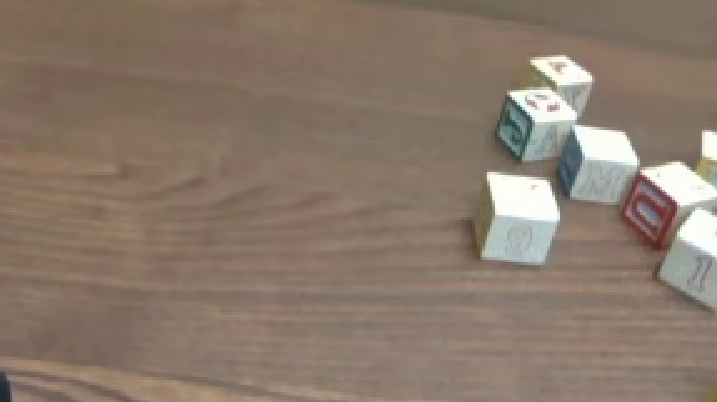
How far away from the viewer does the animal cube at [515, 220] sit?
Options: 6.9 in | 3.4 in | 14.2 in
14.2 in
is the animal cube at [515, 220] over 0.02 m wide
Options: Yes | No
Yes
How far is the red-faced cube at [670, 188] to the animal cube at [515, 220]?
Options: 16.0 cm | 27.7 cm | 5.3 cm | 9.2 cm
9.2 cm
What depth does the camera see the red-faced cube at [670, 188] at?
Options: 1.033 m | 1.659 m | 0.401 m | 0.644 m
0.401 m
